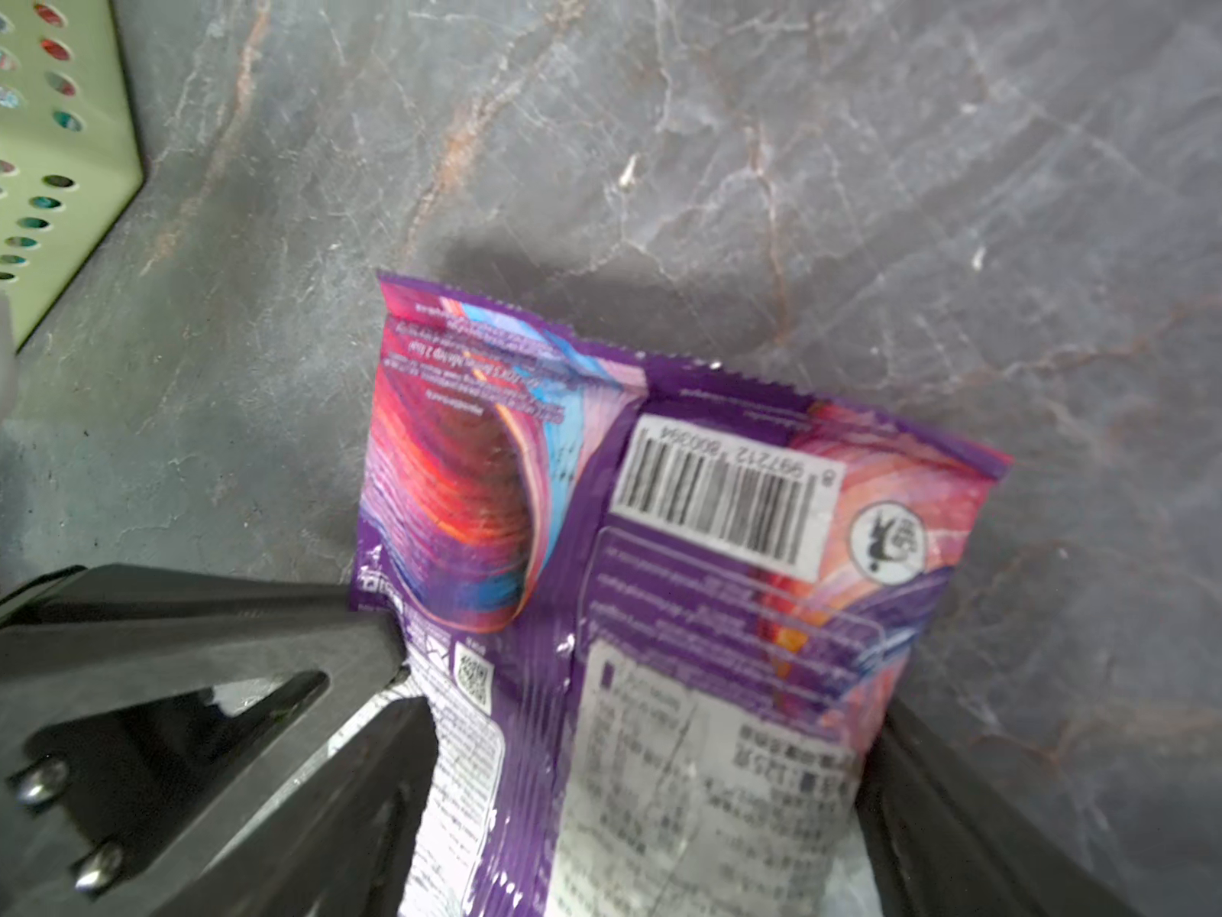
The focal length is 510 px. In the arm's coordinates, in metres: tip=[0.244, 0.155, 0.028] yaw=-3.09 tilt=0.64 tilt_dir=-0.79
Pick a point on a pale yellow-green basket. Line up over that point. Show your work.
Pale yellow-green basket: pixel (46, 119)
Going straight down, the gripper lands at: (641, 737)
Gap right in the picture ≈ -0.244 m
Gap up in the picture ≈ 0.162 m
Picture right, in the arm's axes = (cos(yaw), sin(yaw)) = (cos(-3.09), sin(-3.09)) = (-0.999, -0.052)
Picture up, in the arm's axes = (-sin(yaw), cos(yaw)) = (0.052, -0.999)
Move = gap right × picture right + gap up × picture up = -0.244 × (-0.999, -0.052) + 0.162 × (0.052, -0.999) = (0.252, -0.149) m
New position = tip + move = (0.244, 0.155) + (0.252, -0.149) = (0.496, 0.006) m
Distance to move = √(0.252² + (-0.149)²) = 0.293 m
Already lined up (within 0.02 m)? 0.293 ≥ 0.02, so no
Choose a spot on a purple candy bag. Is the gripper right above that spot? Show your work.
Purple candy bag: pixel (662, 545)
Going straight down, the gripper lands at: (641, 737)
Gap right in the picture ≈ 0.006 m
Gap up in the picture ≈ 0.035 m
Picture right, in the arm's axes = (cos(yaw), sin(yaw)) = (cos(-3.09), sin(-3.09)) = (-0.999, -0.052)
Picture up, in the arm's axes = (-sin(yaw), cos(yaw)) = (0.052, -0.999)
Move = gap right × picture right + gap up × picture up = 0.006 × (-0.999, -0.052) + 0.035 × (0.052, -0.999) = (-0.004, -0.035) m
New position = tip + move = (0.244, 0.155) + (-0.004, -0.035) = (0.240, 0.120) m
Distance to move = √((-0.004)² + (-0.035)²) = 0.035 m
Lined up (within 0.02 m)? 0.035 ≥ 0.02, so no
